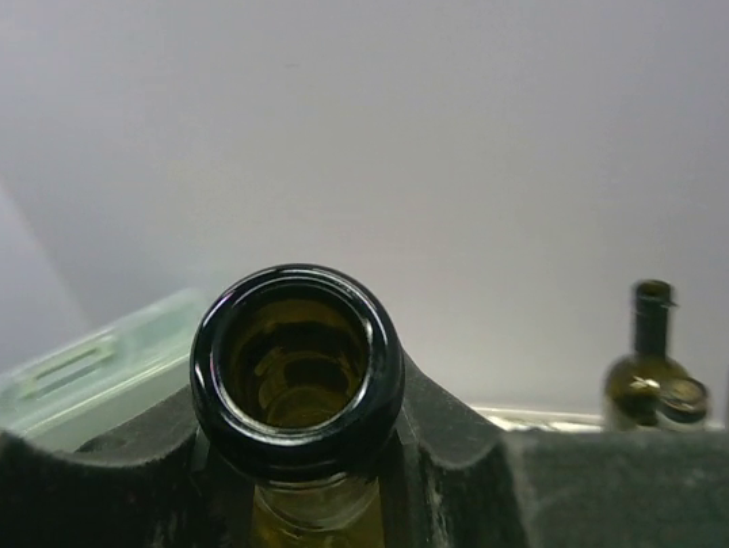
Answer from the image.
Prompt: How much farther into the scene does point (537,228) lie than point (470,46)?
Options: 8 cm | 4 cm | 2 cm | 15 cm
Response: 8 cm

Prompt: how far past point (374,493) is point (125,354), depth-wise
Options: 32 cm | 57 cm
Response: 57 cm

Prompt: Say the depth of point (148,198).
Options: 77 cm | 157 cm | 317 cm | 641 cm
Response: 77 cm

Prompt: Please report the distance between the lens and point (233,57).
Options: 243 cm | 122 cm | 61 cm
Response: 61 cm

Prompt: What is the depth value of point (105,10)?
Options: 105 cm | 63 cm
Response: 63 cm

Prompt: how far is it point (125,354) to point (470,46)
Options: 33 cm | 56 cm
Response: 56 cm

